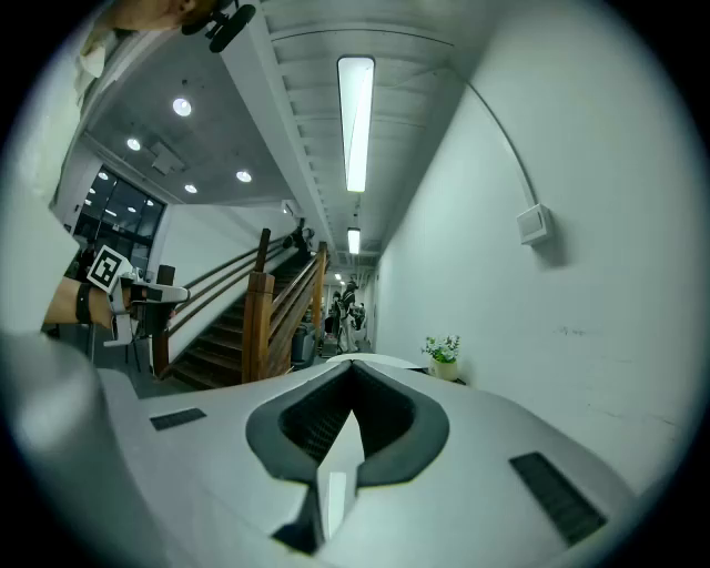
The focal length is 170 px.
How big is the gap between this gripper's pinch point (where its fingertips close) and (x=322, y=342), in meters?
3.224

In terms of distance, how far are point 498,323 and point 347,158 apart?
4.647 feet

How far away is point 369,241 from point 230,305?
302.9cm

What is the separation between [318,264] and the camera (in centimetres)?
311.3

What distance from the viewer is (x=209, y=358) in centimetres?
153.9

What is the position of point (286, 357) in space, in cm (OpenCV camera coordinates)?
(-87.6, 97.4, 194.8)

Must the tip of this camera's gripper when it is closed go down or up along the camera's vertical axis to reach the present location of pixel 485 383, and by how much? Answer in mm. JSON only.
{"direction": "down", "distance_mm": 312}

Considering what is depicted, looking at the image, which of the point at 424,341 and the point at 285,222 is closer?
the point at 424,341

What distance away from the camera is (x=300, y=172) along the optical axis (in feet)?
4.741

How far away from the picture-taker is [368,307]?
4033mm

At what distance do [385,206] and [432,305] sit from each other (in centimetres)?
183.1

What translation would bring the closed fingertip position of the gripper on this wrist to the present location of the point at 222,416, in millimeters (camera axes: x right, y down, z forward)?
(-41, -4, -66)

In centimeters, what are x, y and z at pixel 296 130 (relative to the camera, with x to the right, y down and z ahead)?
(-51.1, -131.9, 112.6)

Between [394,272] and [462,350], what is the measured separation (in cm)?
162.7

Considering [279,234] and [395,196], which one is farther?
[279,234]

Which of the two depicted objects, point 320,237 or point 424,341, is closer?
point 424,341

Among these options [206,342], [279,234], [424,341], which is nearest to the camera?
[424,341]

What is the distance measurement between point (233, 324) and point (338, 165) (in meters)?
2.614

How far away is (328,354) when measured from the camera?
3.013m

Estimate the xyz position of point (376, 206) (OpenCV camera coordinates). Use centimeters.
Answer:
(31.3, -110.8, 235.9)

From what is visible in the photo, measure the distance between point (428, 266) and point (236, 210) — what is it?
10.565 feet

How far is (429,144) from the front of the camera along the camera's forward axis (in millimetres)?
1023

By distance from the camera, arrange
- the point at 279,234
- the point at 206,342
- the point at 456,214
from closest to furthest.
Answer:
the point at 456,214
the point at 206,342
the point at 279,234

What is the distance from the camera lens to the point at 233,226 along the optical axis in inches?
98.45

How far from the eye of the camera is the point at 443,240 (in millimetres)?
910

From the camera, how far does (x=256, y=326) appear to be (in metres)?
1.139

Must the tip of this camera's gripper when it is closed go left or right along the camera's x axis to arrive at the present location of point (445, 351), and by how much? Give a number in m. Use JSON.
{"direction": "right", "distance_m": 0.342}
